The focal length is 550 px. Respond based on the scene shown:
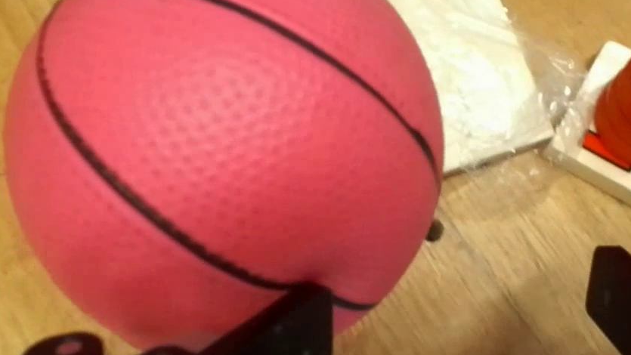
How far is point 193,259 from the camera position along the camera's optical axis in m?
0.122

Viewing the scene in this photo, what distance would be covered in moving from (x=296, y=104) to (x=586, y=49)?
167 millimetres

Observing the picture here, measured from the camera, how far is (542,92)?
21.0cm

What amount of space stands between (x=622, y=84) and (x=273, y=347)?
151 millimetres

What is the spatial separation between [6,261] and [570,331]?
0.215m

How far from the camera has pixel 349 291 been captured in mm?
143

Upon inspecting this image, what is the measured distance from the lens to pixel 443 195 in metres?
0.216

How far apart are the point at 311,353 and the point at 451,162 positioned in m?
0.126

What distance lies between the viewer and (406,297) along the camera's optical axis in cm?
20.5

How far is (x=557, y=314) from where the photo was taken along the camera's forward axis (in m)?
0.200

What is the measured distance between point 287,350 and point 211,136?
0.152 feet

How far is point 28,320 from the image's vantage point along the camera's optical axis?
0.693 ft

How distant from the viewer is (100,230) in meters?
0.121

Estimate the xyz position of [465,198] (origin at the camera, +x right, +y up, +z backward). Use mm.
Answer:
(59, -8, -215)

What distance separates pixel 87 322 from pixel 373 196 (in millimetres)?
135

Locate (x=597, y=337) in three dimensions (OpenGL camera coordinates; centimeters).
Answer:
(10.3, -5.8, -19.6)

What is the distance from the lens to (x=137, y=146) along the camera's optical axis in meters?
0.116

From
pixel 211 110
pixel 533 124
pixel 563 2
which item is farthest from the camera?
pixel 563 2

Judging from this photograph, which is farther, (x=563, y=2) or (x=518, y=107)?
(x=563, y=2)

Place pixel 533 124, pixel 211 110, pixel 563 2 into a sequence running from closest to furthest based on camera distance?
pixel 211 110, pixel 533 124, pixel 563 2

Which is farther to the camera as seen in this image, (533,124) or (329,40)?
(533,124)

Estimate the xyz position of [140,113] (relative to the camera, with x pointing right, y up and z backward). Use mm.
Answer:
(-36, 13, -116)

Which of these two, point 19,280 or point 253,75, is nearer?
point 253,75
